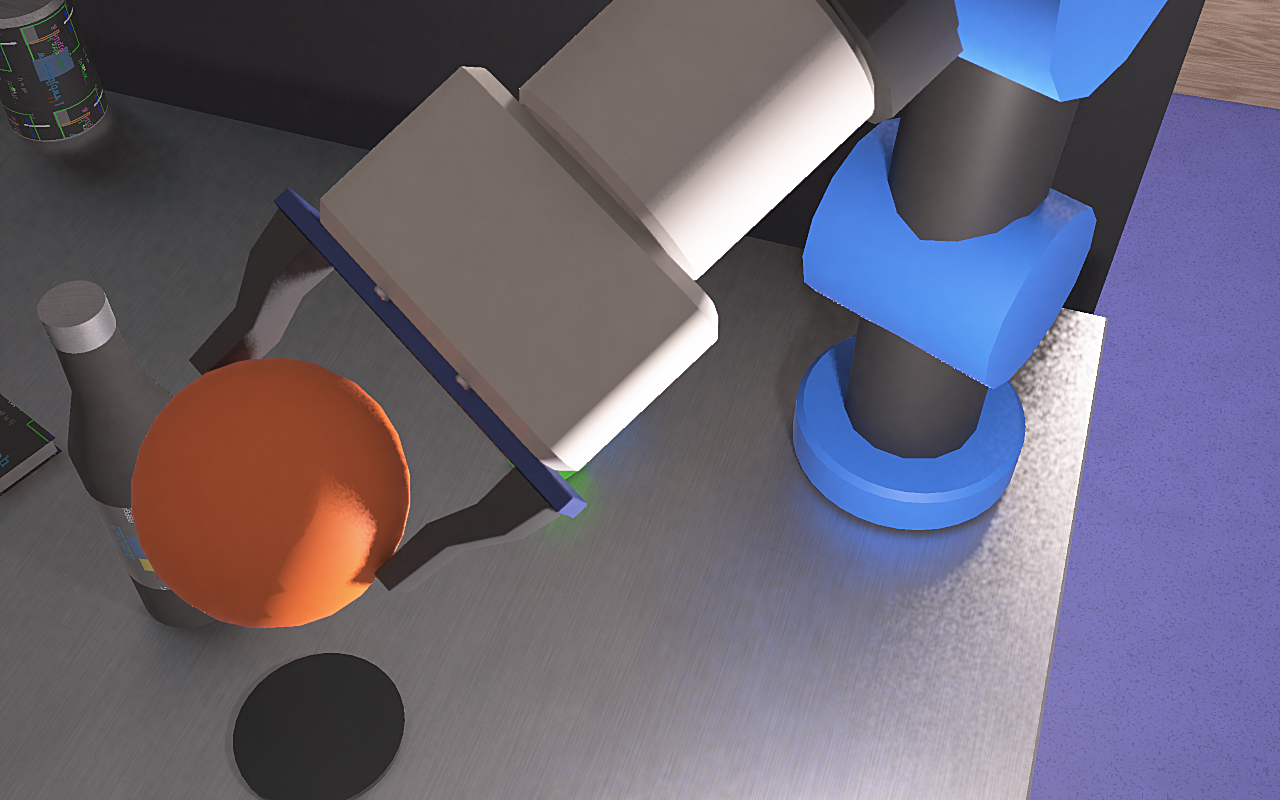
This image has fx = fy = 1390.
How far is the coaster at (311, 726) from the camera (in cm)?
74.4
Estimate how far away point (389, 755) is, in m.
0.731
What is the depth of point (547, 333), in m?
0.365
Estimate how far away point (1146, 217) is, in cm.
215.2
